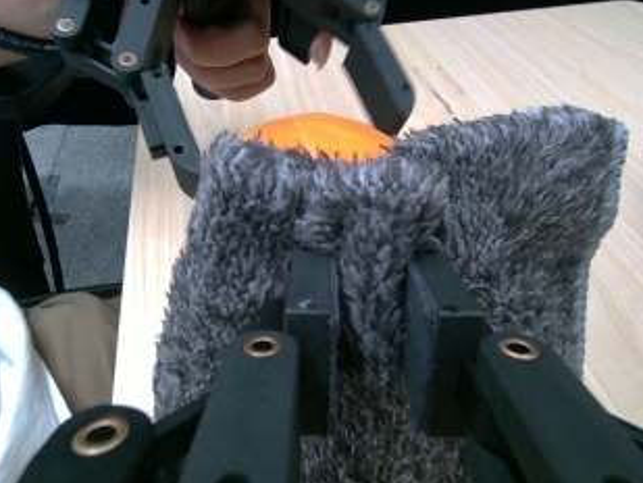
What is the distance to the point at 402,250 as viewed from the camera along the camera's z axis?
0.293 feet

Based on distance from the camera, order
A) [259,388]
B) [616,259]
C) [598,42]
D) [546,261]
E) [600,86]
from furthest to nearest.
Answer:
[598,42] → [600,86] → [616,259] → [546,261] → [259,388]

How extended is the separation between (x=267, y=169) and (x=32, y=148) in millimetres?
1774

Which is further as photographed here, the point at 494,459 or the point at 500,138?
the point at 500,138

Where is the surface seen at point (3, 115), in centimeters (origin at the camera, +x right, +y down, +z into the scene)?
(-23.6, -9.3, 33.1)

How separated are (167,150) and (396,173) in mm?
83

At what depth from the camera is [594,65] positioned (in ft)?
1.469

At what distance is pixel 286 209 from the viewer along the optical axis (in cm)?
8.8

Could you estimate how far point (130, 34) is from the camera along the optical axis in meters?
0.148

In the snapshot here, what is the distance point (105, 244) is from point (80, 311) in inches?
37.64

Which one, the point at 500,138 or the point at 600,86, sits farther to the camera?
the point at 600,86

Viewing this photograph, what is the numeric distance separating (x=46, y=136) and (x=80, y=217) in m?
0.498

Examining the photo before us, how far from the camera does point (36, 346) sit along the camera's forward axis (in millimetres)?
321

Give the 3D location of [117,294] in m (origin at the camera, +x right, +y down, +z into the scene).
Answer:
(-0.196, 0.051, 0.430)

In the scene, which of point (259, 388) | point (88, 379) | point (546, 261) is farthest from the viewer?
point (88, 379)

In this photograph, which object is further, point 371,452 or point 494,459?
point 371,452

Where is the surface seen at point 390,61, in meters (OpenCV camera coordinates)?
(0.025, -0.066, 0.166)

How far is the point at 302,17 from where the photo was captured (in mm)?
174

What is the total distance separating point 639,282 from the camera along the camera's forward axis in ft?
0.851

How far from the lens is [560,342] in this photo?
0.124m

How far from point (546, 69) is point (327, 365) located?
0.468 m

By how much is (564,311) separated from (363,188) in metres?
0.075

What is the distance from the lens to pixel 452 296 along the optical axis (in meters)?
0.078
